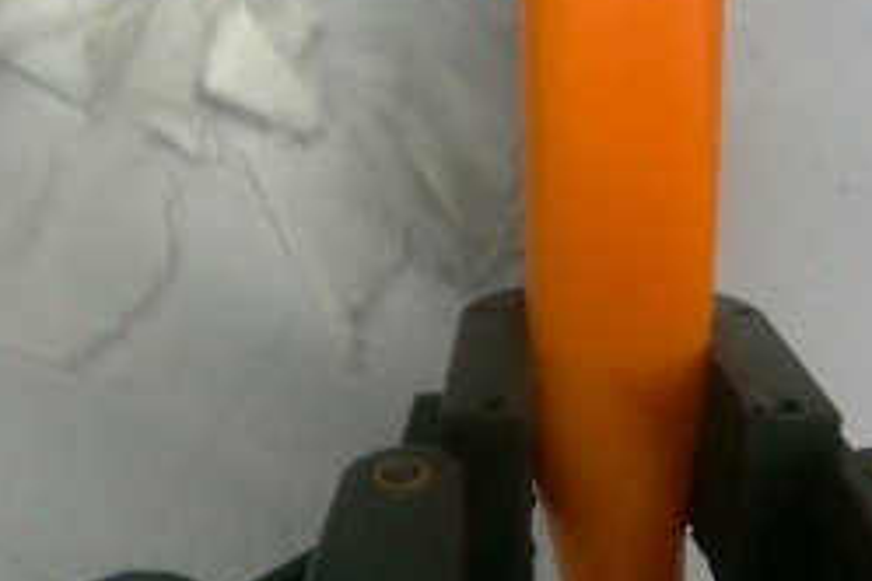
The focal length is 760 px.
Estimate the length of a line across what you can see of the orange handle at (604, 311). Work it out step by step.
Physical size ≈ 2.1 cm
Endpoints: (530, 311), (709, 311)
Apparent size = 709 − 530 = 179 px
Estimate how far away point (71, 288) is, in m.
0.15
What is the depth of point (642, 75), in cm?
8.0
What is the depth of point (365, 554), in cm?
6.1
